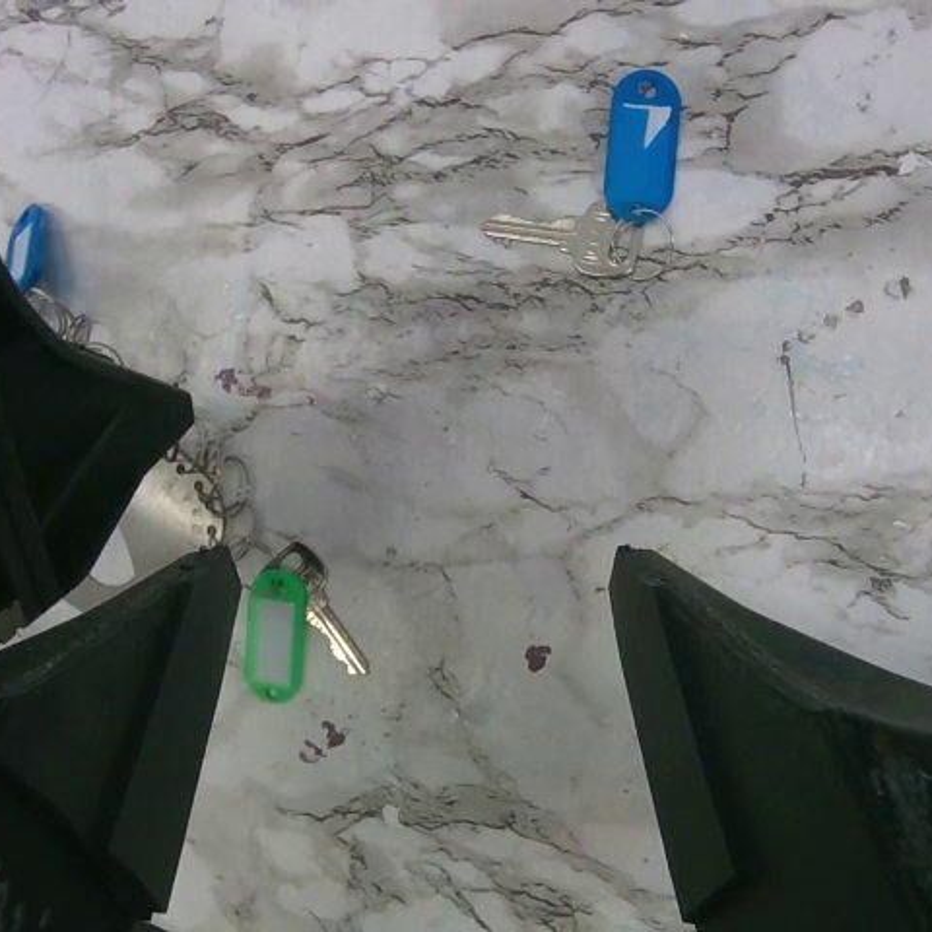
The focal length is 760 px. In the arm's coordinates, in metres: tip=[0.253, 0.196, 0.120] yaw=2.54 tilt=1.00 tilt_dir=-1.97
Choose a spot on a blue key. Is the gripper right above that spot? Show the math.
Blue key: pixel (643, 144)
Going straight down, the gripper lands at: (529, 560)
Gap right in the image: about 0.042 m
Gap up in the image: about 0.131 m
Image right, in the arm's axes = (cos(yaw), sin(yaw)) = (cos(2.54), sin(2.54)) = (-0.824, 0.566)
Image up, in the arm's axes = (-sin(yaw), cos(yaw)) = (-0.566, -0.824)
Move = gap right * image right + gap up * image up = 0.042 * (-0.824, 0.566) + 0.131 * (-0.566, -0.824) = (-0.109, -0.084) m
Target = tip + move = (0.253, 0.196) + (-0.109, -0.084) = (0.144, 0.112) m
Distance to move = sqrt((-0.109)^2 + (-0.084)^2) = 0.138 m
Lined up (within 0.02 m)? 0.138 >= 0.02, so no
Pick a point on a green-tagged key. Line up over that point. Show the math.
Green-tagged key: pixel (280, 597)
Going straight down, the gripper lands at: (529, 560)
Gap right in the image: about -0.091 m
Gap up in the image: about -0.013 m
Image right, in the arm's axes = (cos(yaw), sin(yaw)) = (cos(2.54), sin(2.54)) = (-0.824, 0.566)
Image up, in the arm's axes = (-sin(yaw), cos(yaw)) = (-0.566, -0.824)
Move = gap right * image right + gap up * image up = -0.091 * (-0.824, 0.566) + (-0.013) * (-0.566, -0.824) = (0.082, -0.041) m
Target = tip + move = (0.253, 0.196) + (0.082, -0.041) = (0.335, 0.155) m
Distance to move = sqrt(0.082^2 + (-0.041)^2) = 0.092 m
Lined up before moving (within 0.02 m)? 0.092 >= 0.02, so no
